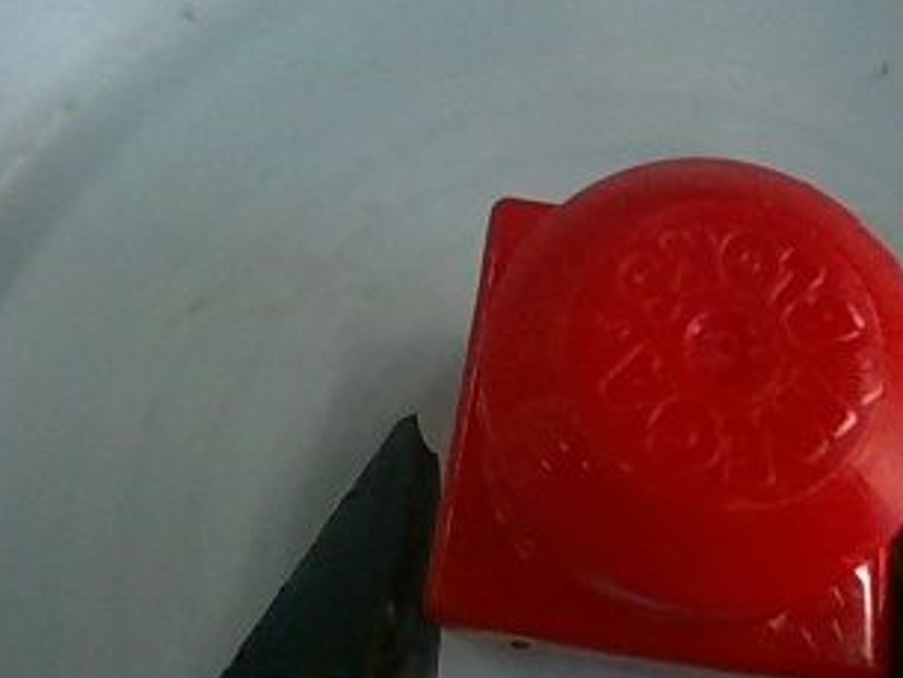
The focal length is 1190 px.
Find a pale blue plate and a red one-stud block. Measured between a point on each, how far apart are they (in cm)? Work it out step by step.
Pale blue plate: pixel (60, 324), depth ≈ 12.5 cm
Red one-stud block: pixel (700, 427), depth ≈ 6.9 cm
Offset across the image ≈ 5.9 cm
Depth offset = 12.5 − 6.9 = 5.6 cm
Straight-line distance = √(offset across the image² + depth offset²) = √(5.9² + 5.6²) = 8.1 cm
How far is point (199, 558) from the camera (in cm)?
11.6
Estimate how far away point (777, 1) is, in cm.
13.8
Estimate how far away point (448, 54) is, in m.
0.136
